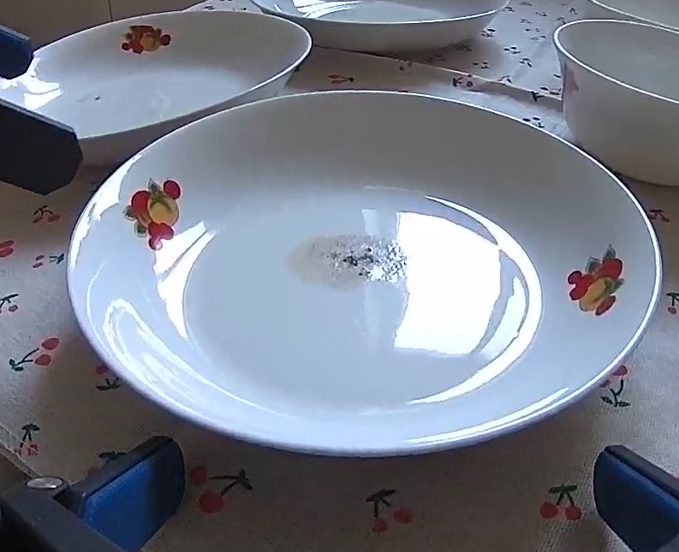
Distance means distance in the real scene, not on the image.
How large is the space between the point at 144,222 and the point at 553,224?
141 millimetres

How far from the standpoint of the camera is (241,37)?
1.173 feet

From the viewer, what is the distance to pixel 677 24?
37.5 cm

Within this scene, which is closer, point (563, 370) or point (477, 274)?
point (563, 370)

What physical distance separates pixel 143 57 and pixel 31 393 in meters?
0.263

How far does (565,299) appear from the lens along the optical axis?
7.48 inches

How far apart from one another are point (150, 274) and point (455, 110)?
0.135 meters

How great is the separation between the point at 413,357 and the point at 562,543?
0.067 metres

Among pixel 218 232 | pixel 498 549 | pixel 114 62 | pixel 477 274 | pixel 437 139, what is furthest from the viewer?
pixel 114 62

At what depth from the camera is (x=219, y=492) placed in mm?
149

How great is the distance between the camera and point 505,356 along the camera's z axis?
0.575ft

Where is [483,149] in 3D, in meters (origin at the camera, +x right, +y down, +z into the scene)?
(0.055, -0.049, 0.240)

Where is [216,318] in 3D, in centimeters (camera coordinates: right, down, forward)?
(-3.8, 1.3, 19.2)

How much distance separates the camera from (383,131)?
0.253 m

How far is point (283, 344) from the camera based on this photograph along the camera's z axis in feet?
0.604

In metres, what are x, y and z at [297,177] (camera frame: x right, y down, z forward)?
(-0.017, -0.038, 0.248)

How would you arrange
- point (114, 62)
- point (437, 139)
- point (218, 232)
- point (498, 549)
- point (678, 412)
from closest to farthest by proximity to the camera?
point (498, 549), point (678, 412), point (218, 232), point (437, 139), point (114, 62)

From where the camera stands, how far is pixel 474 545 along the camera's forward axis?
137mm

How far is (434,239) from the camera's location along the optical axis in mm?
221

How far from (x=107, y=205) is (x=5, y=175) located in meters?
0.062

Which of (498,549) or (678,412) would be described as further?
(678,412)

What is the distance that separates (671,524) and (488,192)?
161 millimetres

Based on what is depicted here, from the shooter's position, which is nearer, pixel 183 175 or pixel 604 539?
pixel 604 539
